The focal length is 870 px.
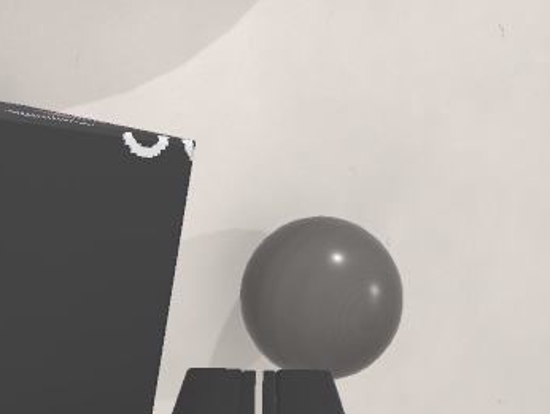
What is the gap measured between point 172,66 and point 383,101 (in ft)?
0.201

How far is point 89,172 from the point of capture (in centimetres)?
10.3

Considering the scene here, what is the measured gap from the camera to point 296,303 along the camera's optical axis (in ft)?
0.617

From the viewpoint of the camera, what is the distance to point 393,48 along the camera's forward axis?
229 mm

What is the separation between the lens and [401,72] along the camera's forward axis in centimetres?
23.2

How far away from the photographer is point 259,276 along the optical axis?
0.640ft

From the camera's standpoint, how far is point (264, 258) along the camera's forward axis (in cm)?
19.6

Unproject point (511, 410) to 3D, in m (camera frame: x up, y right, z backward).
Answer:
(-0.062, 0.072, -0.273)

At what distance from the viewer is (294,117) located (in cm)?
21.7

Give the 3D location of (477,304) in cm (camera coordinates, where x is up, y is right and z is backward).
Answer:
(-2.9, 5.9, -25.9)

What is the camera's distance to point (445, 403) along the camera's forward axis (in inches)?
10.18

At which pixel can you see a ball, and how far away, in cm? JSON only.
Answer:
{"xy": [321, 296], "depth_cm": 18.7}
